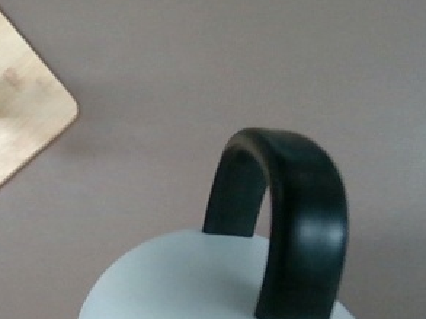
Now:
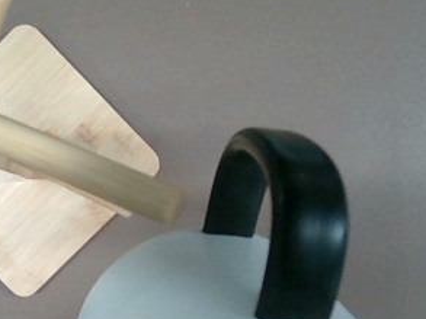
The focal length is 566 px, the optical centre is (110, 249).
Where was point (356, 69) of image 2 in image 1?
[271, 30]
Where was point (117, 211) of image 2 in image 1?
[36, 150]
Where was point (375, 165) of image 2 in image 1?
[284, 122]
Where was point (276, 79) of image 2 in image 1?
[193, 36]
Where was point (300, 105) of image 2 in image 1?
[214, 62]
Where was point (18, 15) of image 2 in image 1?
out of view
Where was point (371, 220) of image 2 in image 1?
hidden
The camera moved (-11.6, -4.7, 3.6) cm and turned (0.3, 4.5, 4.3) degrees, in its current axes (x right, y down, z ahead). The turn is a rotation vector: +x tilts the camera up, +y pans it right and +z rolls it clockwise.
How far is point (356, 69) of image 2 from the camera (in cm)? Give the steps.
In image 1: (271, 30)
Lens distortion: small
Without the rotation = (271, 30) rotated by (-0.3, -4.5, -4.3) degrees = (207, 28)
Parallax in x = 207 - 356 = -149 px
Pixels from centre = 207 - 110 = 97 px
Depth = (focal length × move right - pixels from centre × move ahead) / parallax = (566 × (-11.6) - 97 × 3.6) / (-149) = (-6565.6 - 349.2) / (-149) = -6914.8 / (-149) = 46.4 cm
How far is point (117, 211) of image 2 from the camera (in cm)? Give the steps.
In image 1: (36, 150)
Lens distortion: small
Without the rotation = (36, 150) rotated by (-0.3, -4.5, -4.3) degrees = (-17, 159)
Parallax in x = -17 - 117 = -134 px
Pixels from centre = -17 - 110 = -127 px
Depth = (focal length × move right - pixels from centre × move ahead) / parallax = (566 × (-11.6) - (-127) × 3.6) / (-134) = (-6565.6 - (-457.2)) / (-134) = -6108.4 / (-134) = 45.6 cm
